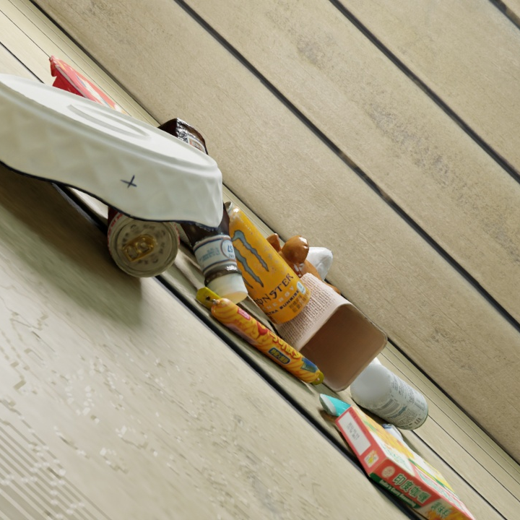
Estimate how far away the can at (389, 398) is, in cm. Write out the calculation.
Opposite edges: (358, 374), (422, 424)
Real span across the line of sight ~ 10.7 cm
Span in pixels = sqrt((422 - 358)**2 + (424 - 374)**2) = 81 px
Focal length ~ 660 px
Distance from the camera = focal length * real span / span in pixels = 660 * 10.7 / 81 = 87.2 cm
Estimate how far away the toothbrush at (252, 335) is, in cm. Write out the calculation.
Opposite edges: (197, 290), (322, 382)
Real span across the line of sight ~ 15.4 cm
Span in pixels = sqrt((322 - 197)**2 + (382 - 290)**2) = 155 px
Distance from the camera = focal length * real span / span in pixels = 660 * 15.4 / 155 = 65.6 cm
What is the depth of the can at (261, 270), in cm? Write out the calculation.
Opposite edges: (224, 205), (307, 303)
Real span across the line of sight ~ 14.7 cm
Span in pixels = sqrt((307 - 224)**2 + (303 - 205)**2) = 128 px
Distance from the camera = focal length * real span / span in pixels = 660 * 14.7 / 128 = 75.8 cm
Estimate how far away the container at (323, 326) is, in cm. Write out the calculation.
Opposite edges: (300, 278), (380, 352)
Real span across the line of sight ~ 13.1 cm
Span in pixels = sqrt((380 - 300)**2 + (352 - 278)**2) = 109 px
Distance from the camera = focal length * real span / span in pixels = 660 * 13.1 / 109 = 79.3 cm
